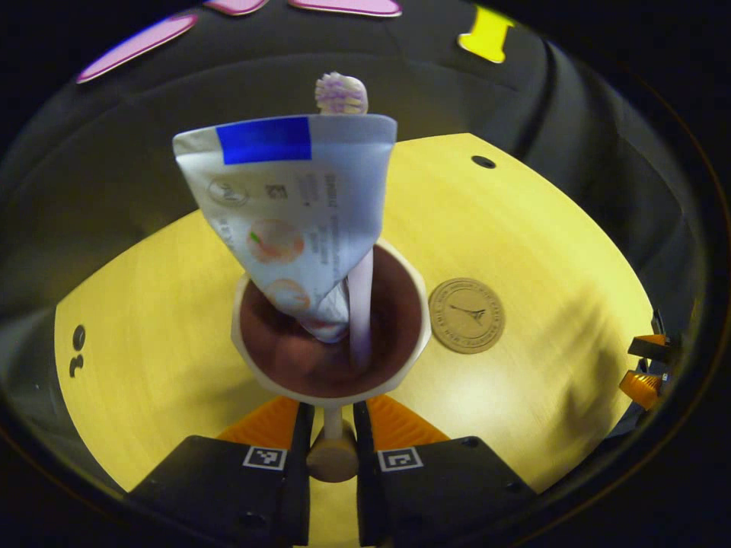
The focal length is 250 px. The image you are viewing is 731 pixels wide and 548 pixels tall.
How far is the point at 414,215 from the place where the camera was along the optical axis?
0.302 metres

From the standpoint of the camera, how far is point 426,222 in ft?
0.973

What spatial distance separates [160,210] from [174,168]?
8.6 cm

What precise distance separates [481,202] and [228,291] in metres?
0.371

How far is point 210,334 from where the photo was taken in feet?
0.696

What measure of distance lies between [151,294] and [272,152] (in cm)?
32.6

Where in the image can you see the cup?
[306, 365]

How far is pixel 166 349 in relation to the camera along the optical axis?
0.194 m

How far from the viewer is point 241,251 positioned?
2.36 inches

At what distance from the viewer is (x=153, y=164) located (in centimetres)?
17.1

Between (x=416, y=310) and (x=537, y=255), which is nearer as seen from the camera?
(x=416, y=310)

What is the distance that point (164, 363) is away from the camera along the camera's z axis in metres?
0.185

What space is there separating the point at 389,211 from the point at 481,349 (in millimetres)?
213

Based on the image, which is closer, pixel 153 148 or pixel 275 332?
pixel 275 332

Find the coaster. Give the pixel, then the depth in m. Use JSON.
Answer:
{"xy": [467, 315], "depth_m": 0.235}

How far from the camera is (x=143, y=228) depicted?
24.5cm

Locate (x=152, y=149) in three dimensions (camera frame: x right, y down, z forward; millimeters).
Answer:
(-224, -160, 152)

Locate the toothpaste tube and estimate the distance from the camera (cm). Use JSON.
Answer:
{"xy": [295, 205], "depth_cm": 5.0}

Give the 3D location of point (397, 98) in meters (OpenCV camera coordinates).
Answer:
(0.061, -0.302, 0.278)

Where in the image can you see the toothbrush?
(341, 94)

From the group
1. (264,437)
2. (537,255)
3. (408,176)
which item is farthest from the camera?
(408,176)
